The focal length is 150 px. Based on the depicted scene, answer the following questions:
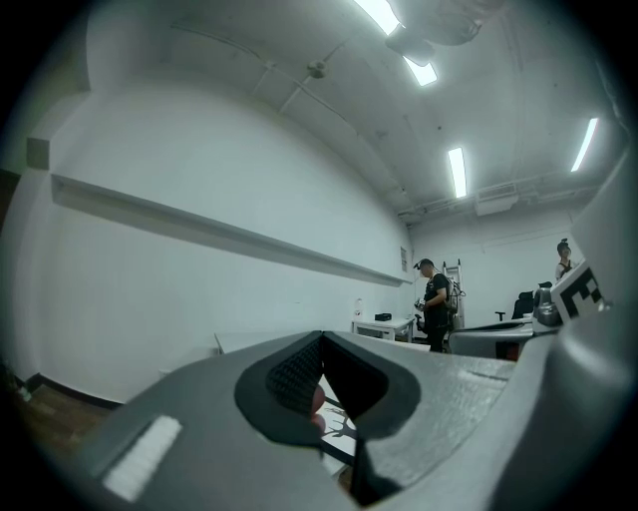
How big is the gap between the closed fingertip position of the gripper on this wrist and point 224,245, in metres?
1.109

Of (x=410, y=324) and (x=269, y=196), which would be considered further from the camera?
(x=410, y=324)

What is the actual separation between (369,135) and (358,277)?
2.025m

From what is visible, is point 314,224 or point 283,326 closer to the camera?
point 283,326

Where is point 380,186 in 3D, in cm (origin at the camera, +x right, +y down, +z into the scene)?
(108.6, -127.0, 248.9)

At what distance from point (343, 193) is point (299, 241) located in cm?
102.0

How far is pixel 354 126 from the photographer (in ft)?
5.366

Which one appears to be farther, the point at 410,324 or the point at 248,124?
the point at 410,324

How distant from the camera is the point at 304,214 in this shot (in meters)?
1.375

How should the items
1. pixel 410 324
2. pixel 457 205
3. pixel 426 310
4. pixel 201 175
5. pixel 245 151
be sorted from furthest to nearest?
1. pixel 457 205
2. pixel 410 324
3. pixel 426 310
4. pixel 245 151
5. pixel 201 175

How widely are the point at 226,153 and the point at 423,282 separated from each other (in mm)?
4140

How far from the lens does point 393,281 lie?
2717 mm

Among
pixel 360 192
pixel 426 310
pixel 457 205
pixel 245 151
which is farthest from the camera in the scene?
pixel 457 205

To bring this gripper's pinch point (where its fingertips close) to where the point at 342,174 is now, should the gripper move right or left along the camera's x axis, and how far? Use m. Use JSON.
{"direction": "right", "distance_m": 0.296}

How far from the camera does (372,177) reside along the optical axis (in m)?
2.305

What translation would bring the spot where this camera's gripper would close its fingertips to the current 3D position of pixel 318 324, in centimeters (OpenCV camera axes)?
(-2.9, 63.1, 130.2)

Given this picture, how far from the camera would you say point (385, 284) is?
8.078 feet

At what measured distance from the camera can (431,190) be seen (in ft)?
8.266

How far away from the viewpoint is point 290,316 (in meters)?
1.228

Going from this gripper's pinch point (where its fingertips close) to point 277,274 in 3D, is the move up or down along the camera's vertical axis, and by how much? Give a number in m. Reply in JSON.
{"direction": "down", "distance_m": 0.106}

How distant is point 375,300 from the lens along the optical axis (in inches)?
85.88

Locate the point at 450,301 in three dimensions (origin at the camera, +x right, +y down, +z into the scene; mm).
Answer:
(1504, 536, 1390)

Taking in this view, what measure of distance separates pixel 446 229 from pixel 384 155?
2.336 m

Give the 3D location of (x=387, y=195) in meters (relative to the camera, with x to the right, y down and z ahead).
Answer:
(1.297, -1.184, 2.672)

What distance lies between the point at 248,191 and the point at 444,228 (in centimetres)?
396.8

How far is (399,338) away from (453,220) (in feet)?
9.648

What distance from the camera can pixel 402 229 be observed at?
3263mm
